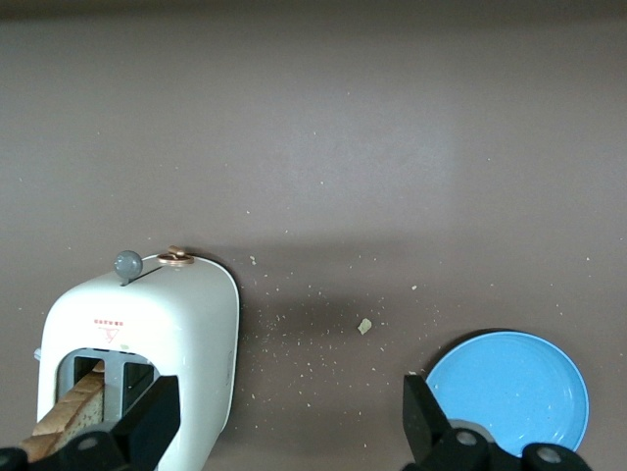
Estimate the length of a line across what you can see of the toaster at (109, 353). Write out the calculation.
Real size ≈ 19.3 cm
Opposite edges: (41, 348), (234, 364)
Size in pixels = √((234 - 41)² + (364 - 348)²) = 194 px
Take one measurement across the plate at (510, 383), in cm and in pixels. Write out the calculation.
Real size ≈ 18.2 cm
Opposite edges: (448, 352), (585, 428)
Size in pixels = √((585 - 448)² + (428 - 352)²) = 157 px
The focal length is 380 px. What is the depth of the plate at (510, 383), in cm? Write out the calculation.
Depth = focal length × real size / size in pixels = 380 × 18.2 / 157 = 44.1 cm
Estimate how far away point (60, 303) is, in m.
0.304
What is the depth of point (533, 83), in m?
0.422
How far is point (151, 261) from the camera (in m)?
0.404
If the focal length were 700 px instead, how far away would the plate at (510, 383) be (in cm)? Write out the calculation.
Depth = focal length × real size / size in pixels = 700 × 18.2 / 157 = 81.1 cm
